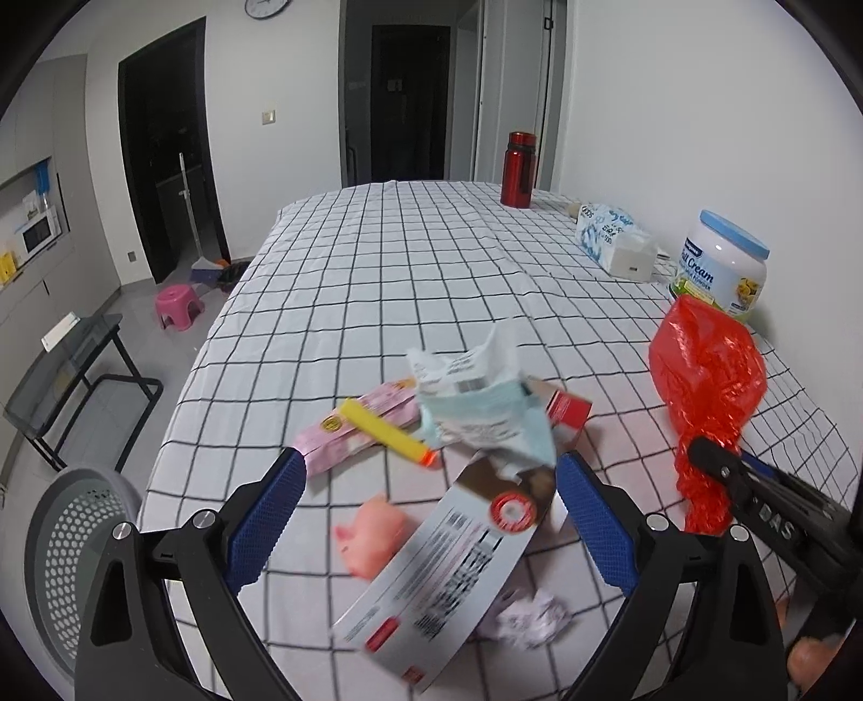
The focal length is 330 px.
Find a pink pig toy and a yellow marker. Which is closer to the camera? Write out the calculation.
Pink pig toy: at (378, 531), depth ~ 15.2 cm
Yellow marker: at (351, 410), depth ~ 21.3 cm
Compare the depths: 15.2 < 21.3
Closer to the camera: pink pig toy
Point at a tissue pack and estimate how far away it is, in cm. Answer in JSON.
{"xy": [612, 239], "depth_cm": 42.4}
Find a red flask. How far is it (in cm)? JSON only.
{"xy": [519, 162], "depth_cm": 63.5}
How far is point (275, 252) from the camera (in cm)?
48.1
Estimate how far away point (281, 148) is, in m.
1.62
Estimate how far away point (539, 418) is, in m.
0.15
